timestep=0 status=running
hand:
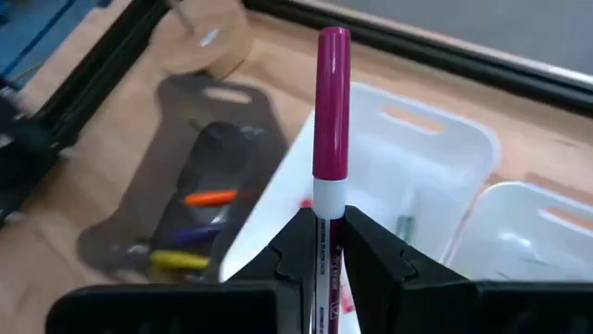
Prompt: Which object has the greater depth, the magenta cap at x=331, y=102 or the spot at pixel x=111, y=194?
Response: The spot at pixel x=111, y=194

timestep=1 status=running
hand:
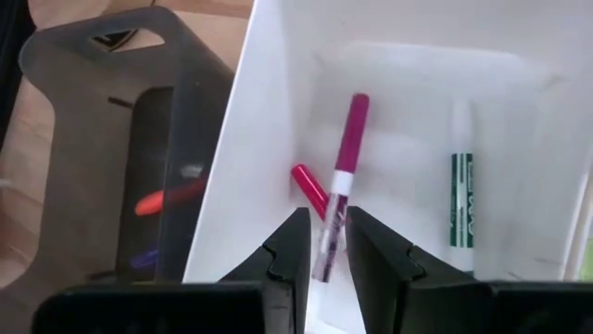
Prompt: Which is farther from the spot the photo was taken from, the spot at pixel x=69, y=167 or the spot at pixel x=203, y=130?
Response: The spot at pixel x=69, y=167

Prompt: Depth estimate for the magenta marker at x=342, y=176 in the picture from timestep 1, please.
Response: Approximately 0.171 m

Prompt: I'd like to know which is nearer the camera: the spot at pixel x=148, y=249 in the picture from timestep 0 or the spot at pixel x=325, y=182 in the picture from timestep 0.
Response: The spot at pixel x=325, y=182 in the picture from timestep 0

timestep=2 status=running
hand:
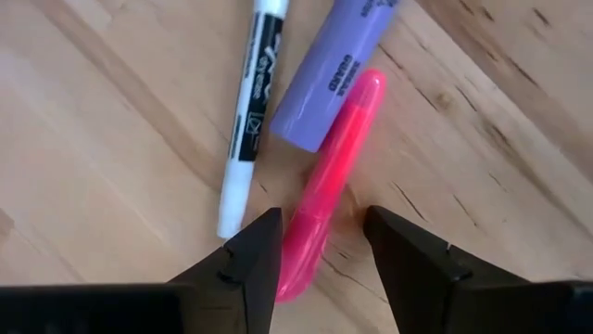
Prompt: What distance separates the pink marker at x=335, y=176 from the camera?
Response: Approximately 0.081 m

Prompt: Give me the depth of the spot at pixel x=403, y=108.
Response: Approximately 0.078 m

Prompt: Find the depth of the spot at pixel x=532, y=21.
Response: Approximately 0.072 m

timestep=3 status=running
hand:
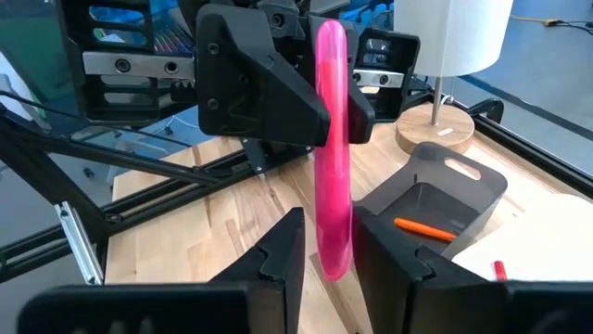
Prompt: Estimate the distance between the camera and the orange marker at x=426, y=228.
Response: Approximately 0.440 m

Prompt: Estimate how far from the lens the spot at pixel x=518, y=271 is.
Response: Approximately 0.377 m

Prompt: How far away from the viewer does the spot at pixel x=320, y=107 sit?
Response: Approximately 0.094 m

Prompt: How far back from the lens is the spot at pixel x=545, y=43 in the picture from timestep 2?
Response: Approximately 0.073 m

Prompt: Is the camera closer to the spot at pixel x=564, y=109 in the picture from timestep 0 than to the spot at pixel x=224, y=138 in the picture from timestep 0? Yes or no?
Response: Yes

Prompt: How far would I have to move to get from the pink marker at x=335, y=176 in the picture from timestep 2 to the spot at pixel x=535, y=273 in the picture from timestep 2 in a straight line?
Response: Approximately 0.063 m

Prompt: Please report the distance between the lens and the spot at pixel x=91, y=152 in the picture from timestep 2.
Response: Approximately 0.085 m

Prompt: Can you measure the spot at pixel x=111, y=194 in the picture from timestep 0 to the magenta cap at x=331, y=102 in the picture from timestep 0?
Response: Approximately 0.387 m

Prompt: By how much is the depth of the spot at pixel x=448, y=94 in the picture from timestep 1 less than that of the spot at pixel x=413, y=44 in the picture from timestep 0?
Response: 0.157 m

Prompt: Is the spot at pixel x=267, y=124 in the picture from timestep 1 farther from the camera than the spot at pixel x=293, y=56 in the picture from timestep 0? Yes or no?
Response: No

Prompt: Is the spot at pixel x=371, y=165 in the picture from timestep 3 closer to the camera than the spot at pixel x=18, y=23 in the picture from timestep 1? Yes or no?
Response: No

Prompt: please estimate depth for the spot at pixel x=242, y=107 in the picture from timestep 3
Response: Approximately 0.125 m

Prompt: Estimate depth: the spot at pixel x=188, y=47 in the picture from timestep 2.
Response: Approximately 0.078 m

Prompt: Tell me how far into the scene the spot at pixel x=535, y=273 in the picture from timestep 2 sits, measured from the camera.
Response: Approximately 0.084 m

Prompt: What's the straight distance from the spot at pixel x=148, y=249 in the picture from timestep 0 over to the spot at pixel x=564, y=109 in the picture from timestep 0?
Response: Approximately 0.441 m

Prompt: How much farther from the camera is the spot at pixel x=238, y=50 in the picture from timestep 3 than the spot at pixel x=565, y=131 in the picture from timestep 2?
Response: 0.041 m

